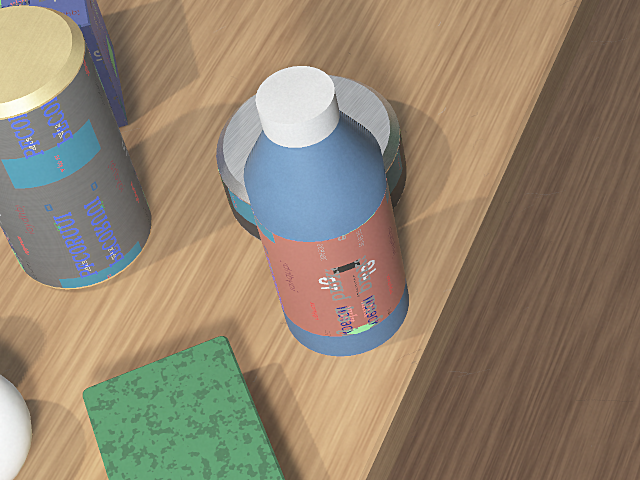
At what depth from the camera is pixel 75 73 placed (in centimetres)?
61.6

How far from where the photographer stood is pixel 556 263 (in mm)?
1447

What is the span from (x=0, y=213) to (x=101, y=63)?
4.03 inches

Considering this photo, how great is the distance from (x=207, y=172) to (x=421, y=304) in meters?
0.135

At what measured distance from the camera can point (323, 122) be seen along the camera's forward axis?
563 mm

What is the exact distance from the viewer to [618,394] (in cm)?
134.5

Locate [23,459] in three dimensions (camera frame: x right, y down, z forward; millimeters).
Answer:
(-121, 90, 620)

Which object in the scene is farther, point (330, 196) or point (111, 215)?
point (111, 215)

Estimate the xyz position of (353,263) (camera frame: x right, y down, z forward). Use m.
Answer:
(0.013, 0.009, 0.605)

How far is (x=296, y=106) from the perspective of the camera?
56.3 centimetres

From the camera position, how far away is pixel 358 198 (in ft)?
1.911

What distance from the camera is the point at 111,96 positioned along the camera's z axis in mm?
744

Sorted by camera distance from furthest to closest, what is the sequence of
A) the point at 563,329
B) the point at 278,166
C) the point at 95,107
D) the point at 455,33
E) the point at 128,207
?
the point at 563,329
the point at 455,33
the point at 128,207
the point at 95,107
the point at 278,166

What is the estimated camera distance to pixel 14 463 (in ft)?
2.010

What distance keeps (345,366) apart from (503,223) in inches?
33.81

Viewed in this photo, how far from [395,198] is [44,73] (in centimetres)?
17.2

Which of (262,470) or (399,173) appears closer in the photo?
(262,470)
